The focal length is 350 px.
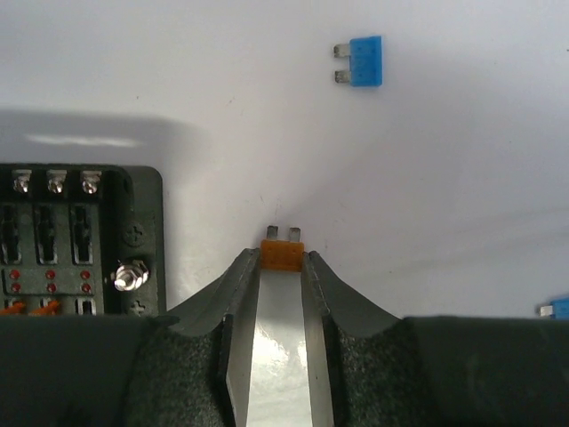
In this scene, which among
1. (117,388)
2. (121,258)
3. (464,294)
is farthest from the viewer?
(464,294)

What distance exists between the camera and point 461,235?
153mm

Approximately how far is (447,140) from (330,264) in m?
0.07

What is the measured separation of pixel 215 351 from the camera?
0.165 feet

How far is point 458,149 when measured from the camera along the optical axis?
0.15 m

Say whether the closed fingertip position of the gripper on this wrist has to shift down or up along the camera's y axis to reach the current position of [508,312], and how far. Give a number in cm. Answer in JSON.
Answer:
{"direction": "down", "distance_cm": 2.7}

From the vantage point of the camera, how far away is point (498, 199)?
0.15m

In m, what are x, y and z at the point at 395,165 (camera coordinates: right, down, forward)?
(0.046, -0.021, 0.148)

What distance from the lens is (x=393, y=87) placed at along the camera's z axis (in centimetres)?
14.3

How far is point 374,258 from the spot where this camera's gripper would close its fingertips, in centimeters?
4.4

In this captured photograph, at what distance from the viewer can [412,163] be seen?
0.485ft

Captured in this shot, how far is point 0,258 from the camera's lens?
0.404ft

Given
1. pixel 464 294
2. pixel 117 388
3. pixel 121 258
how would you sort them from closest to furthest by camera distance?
1. pixel 117 388
2. pixel 121 258
3. pixel 464 294

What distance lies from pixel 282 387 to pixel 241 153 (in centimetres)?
10.8

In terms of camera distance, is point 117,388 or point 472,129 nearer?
point 117,388

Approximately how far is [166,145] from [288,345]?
0.335 feet

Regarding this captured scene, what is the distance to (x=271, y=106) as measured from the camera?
0.14 m

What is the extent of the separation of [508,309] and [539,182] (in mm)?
58

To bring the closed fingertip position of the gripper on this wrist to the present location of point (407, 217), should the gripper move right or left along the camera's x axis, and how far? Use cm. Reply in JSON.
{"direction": "right", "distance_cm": 5.8}

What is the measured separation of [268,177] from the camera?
14.7 cm

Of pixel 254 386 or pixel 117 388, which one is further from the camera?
pixel 254 386

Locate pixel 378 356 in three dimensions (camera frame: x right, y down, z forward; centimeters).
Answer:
(1.1, 1.7, 4.2)

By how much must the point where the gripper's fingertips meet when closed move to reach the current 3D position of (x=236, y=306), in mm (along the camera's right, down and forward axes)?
(-7, 4, -64)

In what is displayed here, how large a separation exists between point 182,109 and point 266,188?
4.7cm

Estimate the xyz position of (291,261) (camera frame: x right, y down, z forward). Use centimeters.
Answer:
(0.2, 1.9, 14.8)

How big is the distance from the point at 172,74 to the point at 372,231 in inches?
4.14

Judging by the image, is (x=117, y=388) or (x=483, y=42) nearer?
(x=117, y=388)
